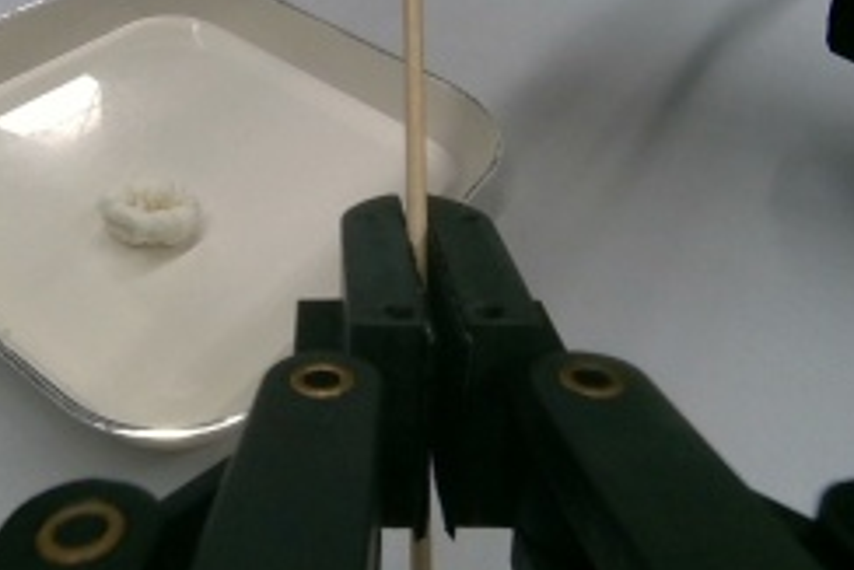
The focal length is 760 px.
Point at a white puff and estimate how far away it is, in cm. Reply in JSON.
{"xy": [152, 208], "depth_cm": 19.5}
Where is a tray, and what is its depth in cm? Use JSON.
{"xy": [155, 75], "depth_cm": 25.1}
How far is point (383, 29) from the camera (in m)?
0.30
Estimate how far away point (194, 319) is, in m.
0.18
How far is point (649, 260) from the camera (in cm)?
22.0
